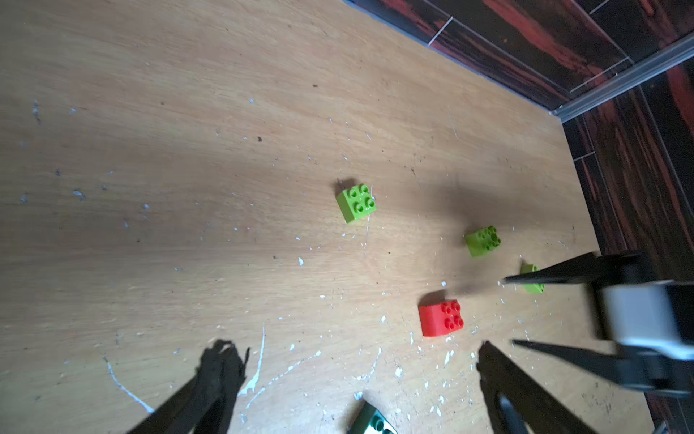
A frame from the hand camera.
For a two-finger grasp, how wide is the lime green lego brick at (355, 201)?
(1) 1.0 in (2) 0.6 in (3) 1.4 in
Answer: 3
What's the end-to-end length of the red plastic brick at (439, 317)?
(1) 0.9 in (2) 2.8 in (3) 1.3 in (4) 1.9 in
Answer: 4
